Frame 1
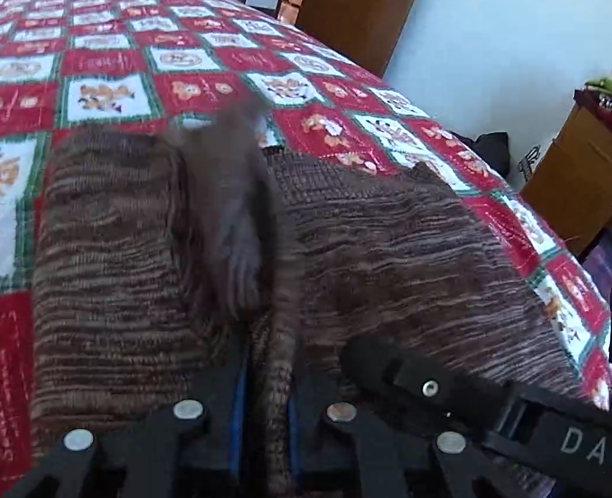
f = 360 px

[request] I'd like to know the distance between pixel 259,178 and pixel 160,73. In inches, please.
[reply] around 10.0 in
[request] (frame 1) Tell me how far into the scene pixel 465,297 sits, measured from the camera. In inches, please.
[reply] around 7.9 in
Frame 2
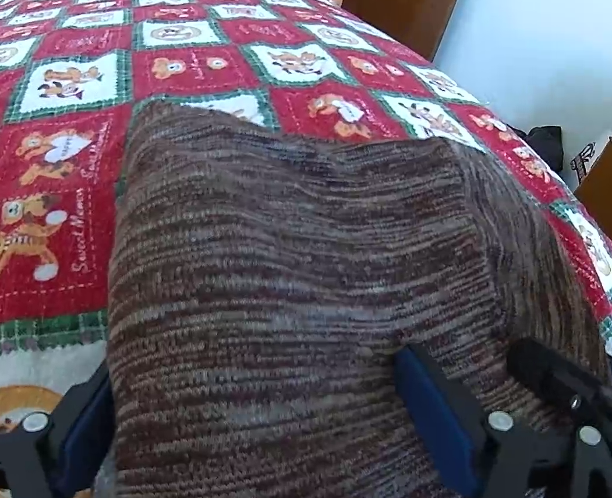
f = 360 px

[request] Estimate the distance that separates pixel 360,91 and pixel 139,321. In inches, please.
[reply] around 10.2 in
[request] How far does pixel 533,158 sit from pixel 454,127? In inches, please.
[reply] around 3.6 in
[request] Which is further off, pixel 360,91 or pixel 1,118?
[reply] pixel 360,91
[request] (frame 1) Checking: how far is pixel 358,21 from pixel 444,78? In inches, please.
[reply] around 28.8 in
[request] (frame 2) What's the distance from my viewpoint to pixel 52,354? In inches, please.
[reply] around 3.7 in
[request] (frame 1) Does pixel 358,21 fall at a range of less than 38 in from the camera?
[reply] no
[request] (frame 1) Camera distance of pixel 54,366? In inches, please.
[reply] around 3.7 in
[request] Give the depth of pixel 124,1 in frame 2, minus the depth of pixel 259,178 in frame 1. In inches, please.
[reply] 8.2 in
